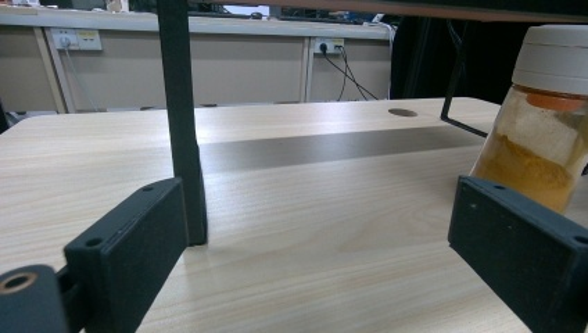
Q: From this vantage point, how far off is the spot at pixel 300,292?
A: Approximately 0.13m
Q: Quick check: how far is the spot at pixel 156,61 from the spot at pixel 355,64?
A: Approximately 1.00m
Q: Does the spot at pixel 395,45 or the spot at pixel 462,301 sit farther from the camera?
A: The spot at pixel 395,45
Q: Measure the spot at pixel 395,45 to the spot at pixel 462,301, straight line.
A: Approximately 1.44m
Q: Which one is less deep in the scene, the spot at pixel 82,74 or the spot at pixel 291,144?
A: The spot at pixel 291,144
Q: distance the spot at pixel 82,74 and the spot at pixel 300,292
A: Approximately 1.52m
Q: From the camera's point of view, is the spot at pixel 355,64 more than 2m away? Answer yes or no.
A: No
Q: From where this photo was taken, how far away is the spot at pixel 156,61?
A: Approximately 1.33m
